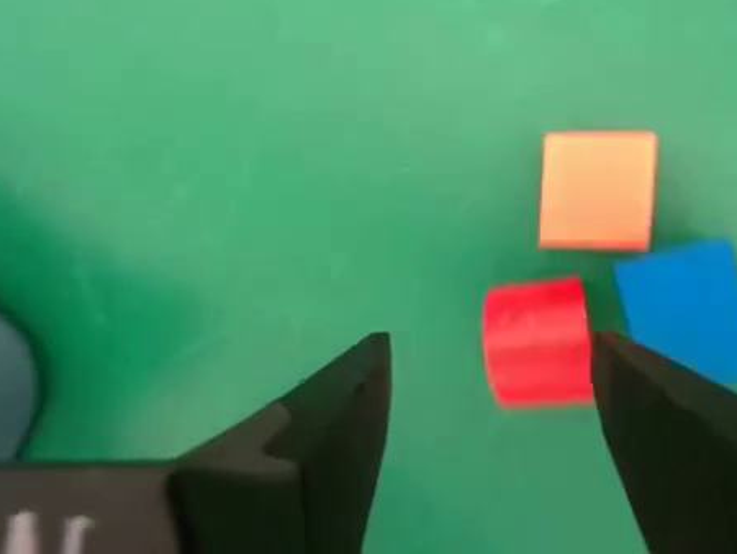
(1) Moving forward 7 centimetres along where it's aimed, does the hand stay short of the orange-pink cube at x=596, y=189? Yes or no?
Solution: no
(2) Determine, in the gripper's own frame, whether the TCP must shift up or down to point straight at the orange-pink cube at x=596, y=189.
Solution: up
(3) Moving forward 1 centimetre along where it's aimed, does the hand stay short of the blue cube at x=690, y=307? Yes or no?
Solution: yes
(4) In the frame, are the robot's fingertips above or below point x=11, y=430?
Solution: above
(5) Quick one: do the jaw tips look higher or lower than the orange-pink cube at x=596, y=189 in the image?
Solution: lower
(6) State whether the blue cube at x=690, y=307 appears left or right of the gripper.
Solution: right
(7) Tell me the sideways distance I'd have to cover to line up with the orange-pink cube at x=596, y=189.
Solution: right: 0.033 metres
